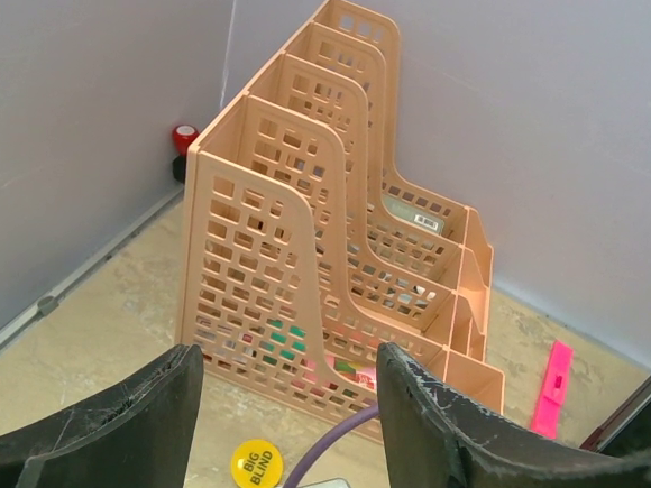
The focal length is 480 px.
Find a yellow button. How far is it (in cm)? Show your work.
Location: (258, 461)
Edges: (231, 466), (282, 466)
Size in the image = 282 - 231 = 51 px
Real size ~ 4.7 cm
Distance = focal length * real size / size in the image = 480 * 4.7 / 51 = 44.2 cm
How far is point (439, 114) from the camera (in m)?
0.60
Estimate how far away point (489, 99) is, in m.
0.56
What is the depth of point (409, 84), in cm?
59.2
